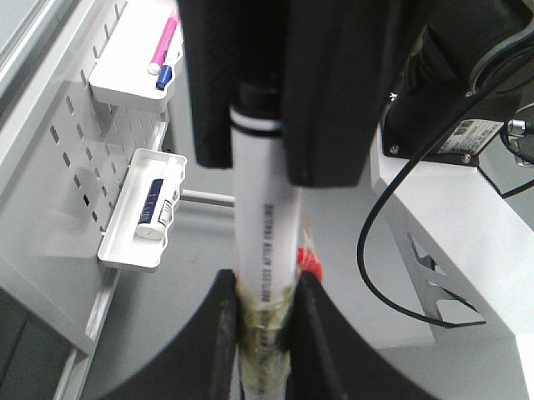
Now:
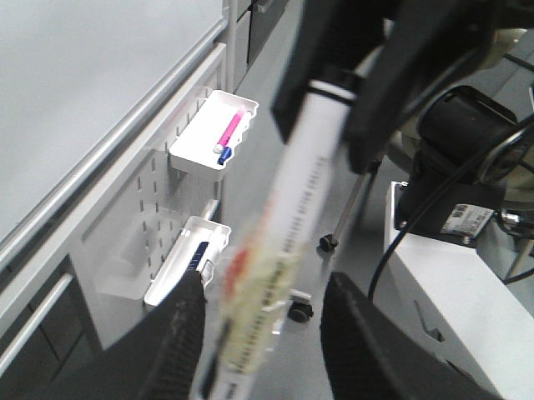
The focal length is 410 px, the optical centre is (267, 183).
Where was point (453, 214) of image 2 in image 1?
[455, 132]
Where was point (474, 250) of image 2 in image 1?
[475, 168]
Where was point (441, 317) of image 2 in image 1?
[439, 249]
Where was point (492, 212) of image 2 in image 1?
[502, 125]
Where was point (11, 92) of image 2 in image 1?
out of view
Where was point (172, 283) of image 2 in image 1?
[128, 231]
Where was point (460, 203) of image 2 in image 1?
[465, 119]
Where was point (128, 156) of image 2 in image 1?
[26, 104]
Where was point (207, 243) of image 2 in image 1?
[161, 181]
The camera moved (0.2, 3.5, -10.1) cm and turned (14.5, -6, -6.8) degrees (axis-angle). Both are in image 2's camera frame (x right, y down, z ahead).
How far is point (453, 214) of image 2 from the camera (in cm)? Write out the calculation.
In image 1: (455, 132)
Lens distortion: small
With the camera's turn undone = (455, 132) rotated by (-14.5, 6, 6.8) degrees = (510, 263)
Shift in x = 510 - 453 = 57 px
Pixels from centre = 510 - 267 = 243 px
Depth = (focal length × move right - pixels from centre × move ahead) / shift = (410 × 0.2 - 243 × (-10.1)) / 57 = (82 - (-2454.3)) / 57 = 2536.3 / 57 = 44.5 cm
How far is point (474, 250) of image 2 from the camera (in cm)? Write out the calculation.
In image 1: (475, 168)
Lens distortion: small
With the camera's turn undone = (475, 168) rotated by (-14.5, 6, 6.8) degrees = (534, 306)
Shift in x = 534 - 474 = 60 px
Pixels from centre = 534 - 267 = 267 px
Depth = (focal length × move right - pixels from centre × move ahead) / shift = (410 × 0.2 - 267 × (-10.1)) / 60 = (82 - (-2696.7)) / 60 = 2778.7 / 60 = 46.3 cm
